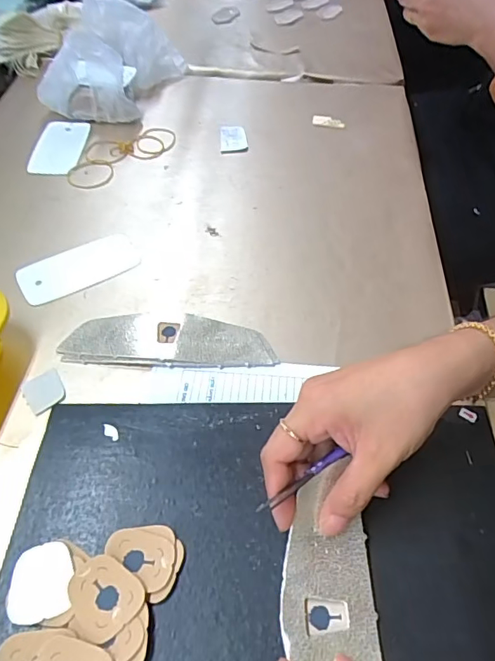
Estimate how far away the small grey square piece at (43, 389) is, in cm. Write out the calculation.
Endpoints: (25, 403), (63, 384)
Actual span ≈ 3.2 cm
Apparent span = √((63 - 25)² + (403 - 384)²) = 42 px
Focal length ≈ 490 px
Distance from the camera = focal length · actual span / apparent span = 490 · 3.2 / 42 = 37.3 cm
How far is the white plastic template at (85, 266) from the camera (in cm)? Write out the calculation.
Endpoints: (20, 291), (135, 247)
Actual span ≈ 11.4 cm
Apparent span = √((135 - 20)² + (291 - 247)²) = 123 px
Distance from the camera = focal length · actual span / apparent span = 490 · 11.4 / 123 = 45.4 cm
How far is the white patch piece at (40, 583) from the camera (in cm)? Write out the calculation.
Endpoints: (39, 545), (39, 624)
Actual span ≈ 4.3 cm
Apparent span = 624 - 545 = 79 px
Distance from the camera = focal length · actual span / apparent span = 490 · 4.3 / 79 = 26.7 cm
